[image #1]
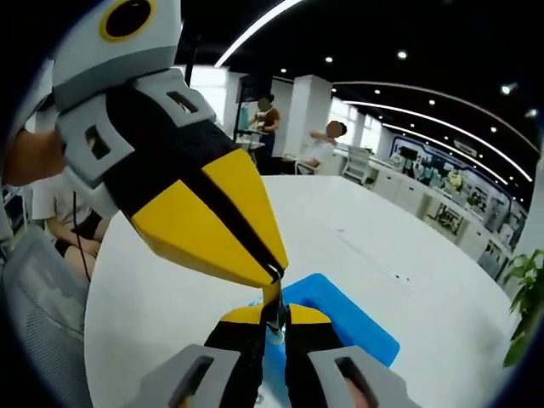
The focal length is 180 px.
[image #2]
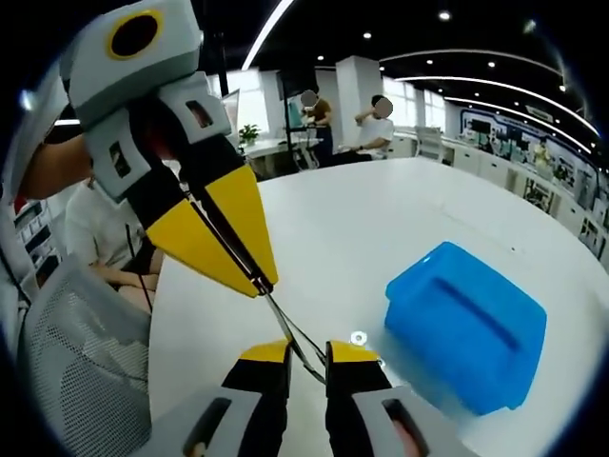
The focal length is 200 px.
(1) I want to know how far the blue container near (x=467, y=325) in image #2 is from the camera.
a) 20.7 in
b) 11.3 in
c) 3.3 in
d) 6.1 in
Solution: d) 6.1 in
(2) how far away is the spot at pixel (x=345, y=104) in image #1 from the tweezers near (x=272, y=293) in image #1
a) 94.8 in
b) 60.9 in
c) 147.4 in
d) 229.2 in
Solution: d) 229.2 in
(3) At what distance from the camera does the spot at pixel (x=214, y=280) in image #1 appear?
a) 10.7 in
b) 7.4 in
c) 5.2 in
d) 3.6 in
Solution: a) 10.7 in
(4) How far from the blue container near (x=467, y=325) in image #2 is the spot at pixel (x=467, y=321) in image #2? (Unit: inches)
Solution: 0.2 in
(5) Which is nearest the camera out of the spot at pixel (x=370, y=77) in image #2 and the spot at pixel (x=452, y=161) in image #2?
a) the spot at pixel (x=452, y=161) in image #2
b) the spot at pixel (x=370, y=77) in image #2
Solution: a) the spot at pixel (x=452, y=161) in image #2
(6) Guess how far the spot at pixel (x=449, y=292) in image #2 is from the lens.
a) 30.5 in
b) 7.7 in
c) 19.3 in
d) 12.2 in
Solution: b) 7.7 in
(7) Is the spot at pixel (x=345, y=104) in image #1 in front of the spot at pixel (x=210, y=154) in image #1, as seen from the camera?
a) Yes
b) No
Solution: b) No
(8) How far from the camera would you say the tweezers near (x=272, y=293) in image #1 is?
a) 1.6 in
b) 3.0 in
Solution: b) 3.0 in
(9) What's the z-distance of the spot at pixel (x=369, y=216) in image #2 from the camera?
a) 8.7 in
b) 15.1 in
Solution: b) 15.1 in
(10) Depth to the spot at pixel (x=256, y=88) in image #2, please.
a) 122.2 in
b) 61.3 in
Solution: a) 122.2 in
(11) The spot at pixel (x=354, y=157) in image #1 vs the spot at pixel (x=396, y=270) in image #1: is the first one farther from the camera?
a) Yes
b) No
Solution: a) Yes
